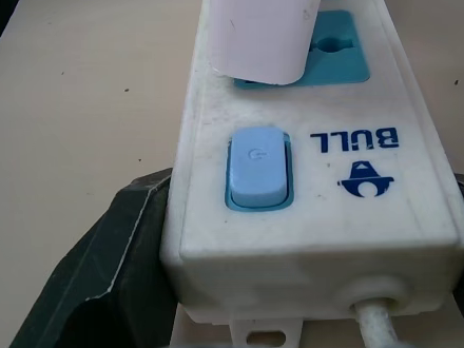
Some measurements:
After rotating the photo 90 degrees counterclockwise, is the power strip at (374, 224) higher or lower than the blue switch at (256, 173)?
higher
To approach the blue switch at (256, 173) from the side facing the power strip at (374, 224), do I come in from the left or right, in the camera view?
right
